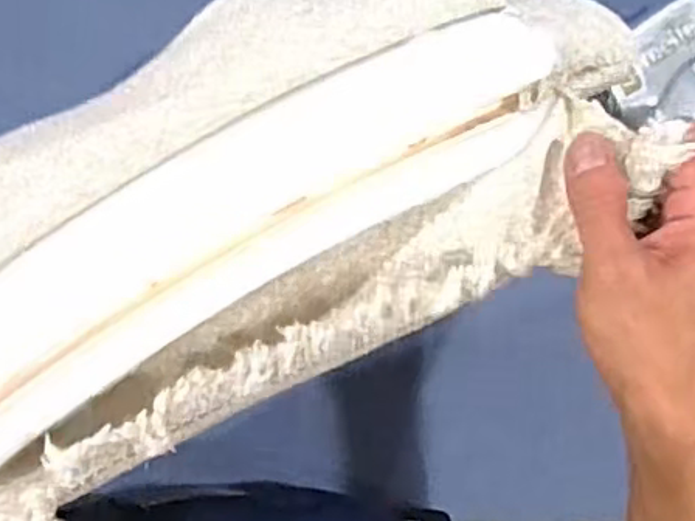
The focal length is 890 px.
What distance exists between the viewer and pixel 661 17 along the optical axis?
0.571 metres

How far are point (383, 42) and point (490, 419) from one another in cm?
27.7

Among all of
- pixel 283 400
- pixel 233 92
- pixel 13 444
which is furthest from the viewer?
pixel 283 400

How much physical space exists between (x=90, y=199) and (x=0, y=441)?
0.375ft

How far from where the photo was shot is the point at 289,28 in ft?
1.370

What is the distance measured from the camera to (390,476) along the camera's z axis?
23.39 inches

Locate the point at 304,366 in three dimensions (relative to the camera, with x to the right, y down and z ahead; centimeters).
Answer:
(-1.9, 4.5, 37.3)

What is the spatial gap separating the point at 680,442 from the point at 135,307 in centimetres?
23.1

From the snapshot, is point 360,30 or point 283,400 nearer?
point 360,30

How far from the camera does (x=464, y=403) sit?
593 millimetres

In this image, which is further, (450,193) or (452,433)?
(452,433)

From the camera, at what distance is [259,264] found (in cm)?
39.5

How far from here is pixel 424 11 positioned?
425 millimetres

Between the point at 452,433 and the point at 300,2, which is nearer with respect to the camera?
the point at 300,2

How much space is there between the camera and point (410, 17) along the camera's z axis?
42.3cm

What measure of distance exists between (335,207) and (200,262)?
0.065 m

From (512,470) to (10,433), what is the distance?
342 millimetres

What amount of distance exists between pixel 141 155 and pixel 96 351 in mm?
90

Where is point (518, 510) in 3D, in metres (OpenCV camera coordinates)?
(0.112, 0.166, 0.588)

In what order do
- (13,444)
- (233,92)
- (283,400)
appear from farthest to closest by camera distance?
(283,400) > (233,92) > (13,444)

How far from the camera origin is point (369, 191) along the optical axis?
0.402 metres

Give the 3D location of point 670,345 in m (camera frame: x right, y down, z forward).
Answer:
(0.124, 0.034, 0.356)

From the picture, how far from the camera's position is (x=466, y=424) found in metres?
0.594
